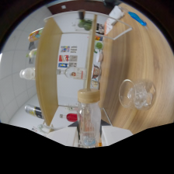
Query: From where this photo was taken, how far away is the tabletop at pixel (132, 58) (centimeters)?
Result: The tabletop at pixel (132, 58) sits about 19.2 cm away.
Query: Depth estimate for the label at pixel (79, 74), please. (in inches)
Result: The depth is 7.7 in.
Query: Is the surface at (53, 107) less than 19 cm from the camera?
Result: No.
